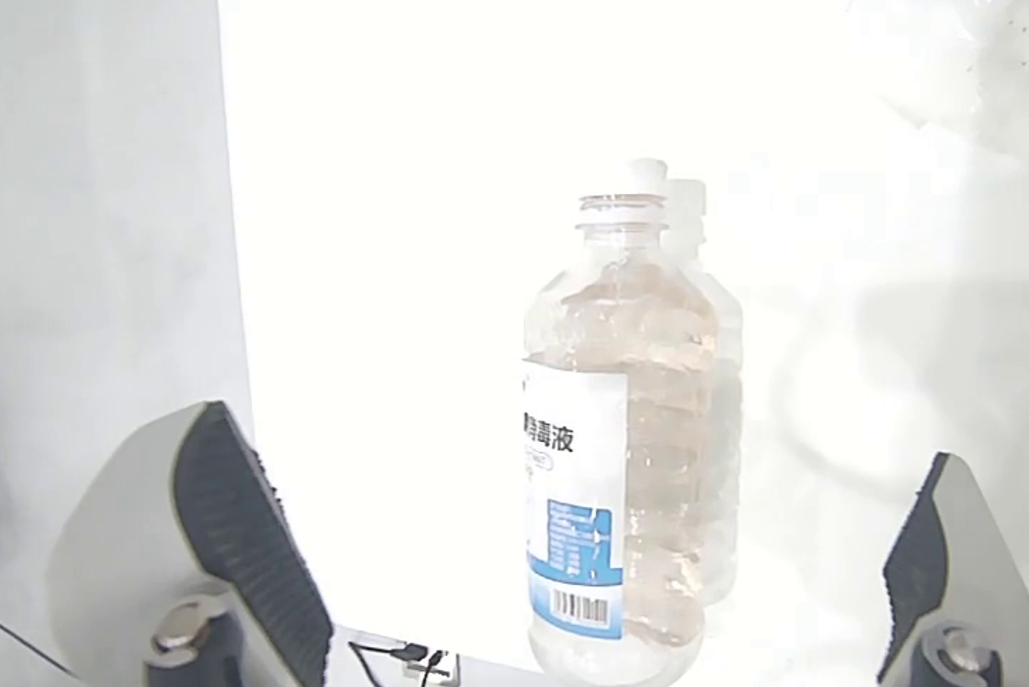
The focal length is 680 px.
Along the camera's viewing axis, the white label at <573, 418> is 8 inches out.
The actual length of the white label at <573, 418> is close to 3 inches.
